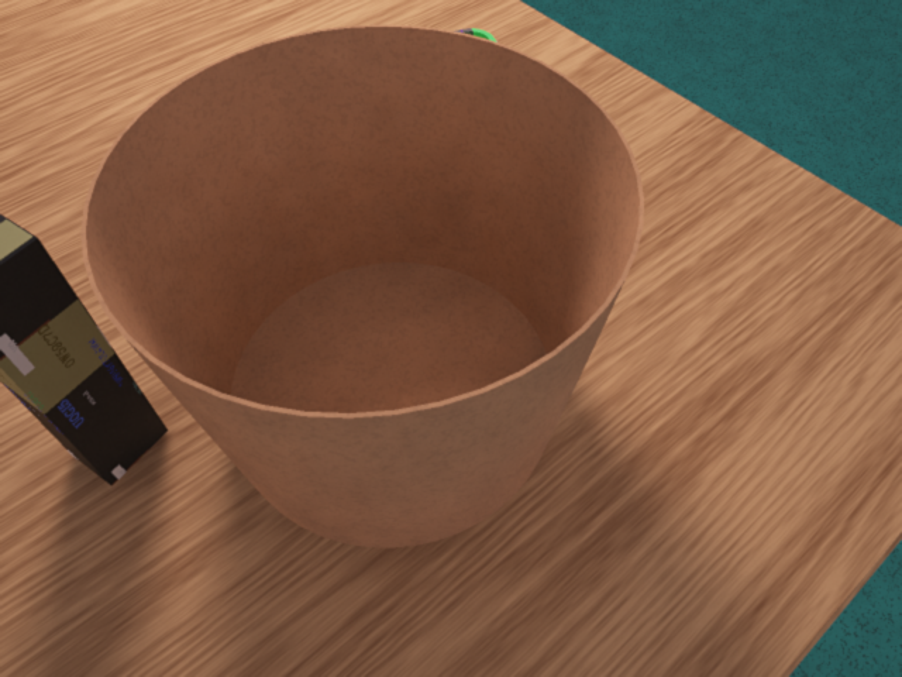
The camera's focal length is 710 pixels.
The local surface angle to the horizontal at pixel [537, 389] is 85 deg.
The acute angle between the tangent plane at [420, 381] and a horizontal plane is 0 deg.
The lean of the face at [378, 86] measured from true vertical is 5 deg.
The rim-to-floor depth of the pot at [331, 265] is 12 cm.
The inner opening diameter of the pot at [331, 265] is 17 cm.
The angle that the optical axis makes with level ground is 54 deg.
